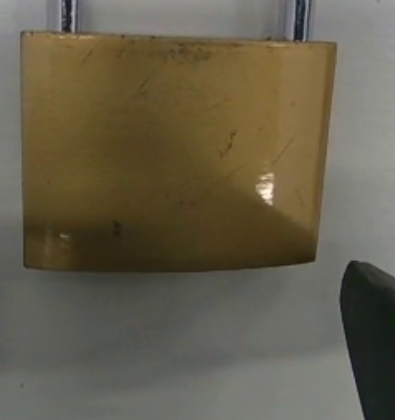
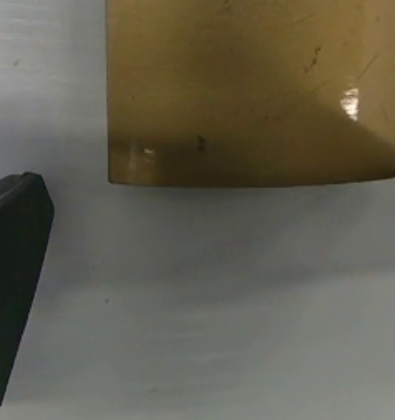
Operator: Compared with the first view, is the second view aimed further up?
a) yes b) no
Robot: b) no
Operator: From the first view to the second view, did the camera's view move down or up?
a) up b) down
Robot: b) down
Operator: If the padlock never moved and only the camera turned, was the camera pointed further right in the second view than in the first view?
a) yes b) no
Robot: b) no
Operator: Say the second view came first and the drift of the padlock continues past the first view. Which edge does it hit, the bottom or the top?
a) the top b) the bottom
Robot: b) the bottom
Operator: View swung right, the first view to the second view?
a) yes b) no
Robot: b) no
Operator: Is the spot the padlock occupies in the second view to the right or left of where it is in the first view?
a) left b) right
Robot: b) right
